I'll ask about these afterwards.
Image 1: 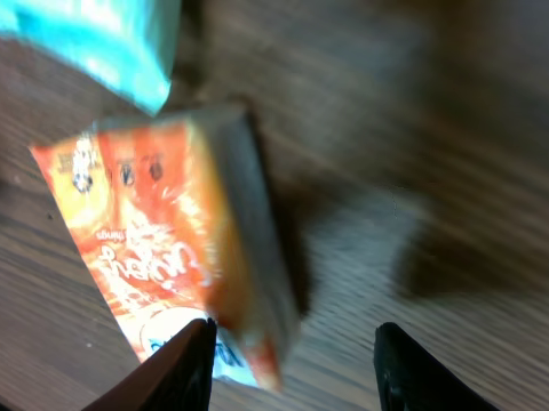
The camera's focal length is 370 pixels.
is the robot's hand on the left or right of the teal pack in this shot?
Right.
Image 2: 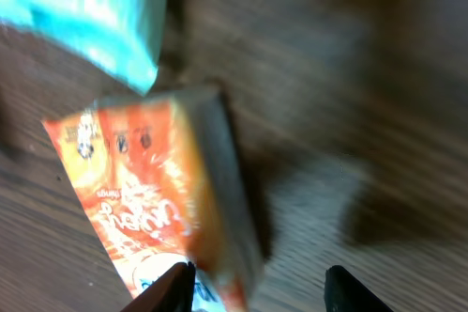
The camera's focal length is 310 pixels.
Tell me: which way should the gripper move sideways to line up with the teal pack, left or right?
Left.
